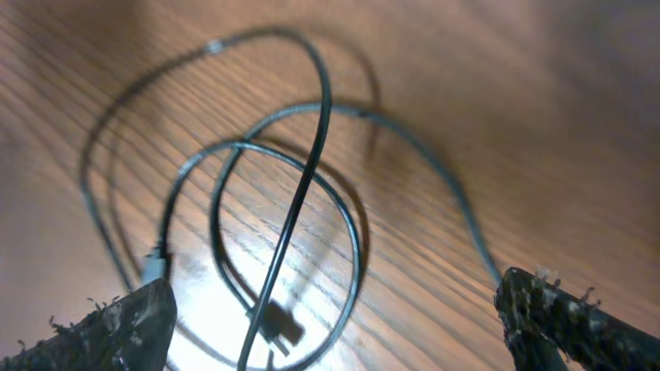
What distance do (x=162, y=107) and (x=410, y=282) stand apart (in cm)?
19.2

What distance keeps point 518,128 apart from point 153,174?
0.736 feet

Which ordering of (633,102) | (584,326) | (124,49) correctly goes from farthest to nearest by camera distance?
(124,49)
(633,102)
(584,326)

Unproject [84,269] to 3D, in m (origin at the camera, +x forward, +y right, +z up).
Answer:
(0.226, -0.166, -0.058)

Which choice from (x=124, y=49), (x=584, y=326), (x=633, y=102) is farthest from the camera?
(x=124, y=49)

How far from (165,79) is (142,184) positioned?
0.071 m

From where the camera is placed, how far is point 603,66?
177 mm

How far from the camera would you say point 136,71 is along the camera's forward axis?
8.82 inches

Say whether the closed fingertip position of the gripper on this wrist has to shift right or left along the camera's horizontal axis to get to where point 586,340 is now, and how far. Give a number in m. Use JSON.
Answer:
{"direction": "right", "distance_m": 0.050}

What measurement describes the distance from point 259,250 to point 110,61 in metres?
0.166

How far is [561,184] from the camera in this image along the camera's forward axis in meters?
0.179

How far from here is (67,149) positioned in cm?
23.1

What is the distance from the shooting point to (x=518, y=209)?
0.182 meters

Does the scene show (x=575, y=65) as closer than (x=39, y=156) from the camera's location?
Yes

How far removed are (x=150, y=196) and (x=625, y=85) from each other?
0.284 meters

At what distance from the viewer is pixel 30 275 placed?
23.3cm

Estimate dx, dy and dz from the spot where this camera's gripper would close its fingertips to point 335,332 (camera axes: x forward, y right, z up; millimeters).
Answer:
(101, 5, -52)

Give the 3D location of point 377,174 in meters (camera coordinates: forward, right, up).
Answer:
(0.195, 0.030, 0.005)

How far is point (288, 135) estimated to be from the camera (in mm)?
205

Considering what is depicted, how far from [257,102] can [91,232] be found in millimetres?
145

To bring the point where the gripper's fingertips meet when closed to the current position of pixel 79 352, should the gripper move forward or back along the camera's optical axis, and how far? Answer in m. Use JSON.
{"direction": "back", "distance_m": 0.033}

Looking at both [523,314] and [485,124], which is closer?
[523,314]

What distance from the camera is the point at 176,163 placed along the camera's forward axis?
8.54 inches

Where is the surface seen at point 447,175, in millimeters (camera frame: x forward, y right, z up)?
(189, 68, 5)

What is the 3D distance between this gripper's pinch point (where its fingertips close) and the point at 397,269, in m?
0.106

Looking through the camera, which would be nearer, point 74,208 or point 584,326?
point 584,326

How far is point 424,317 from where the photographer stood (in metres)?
0.188
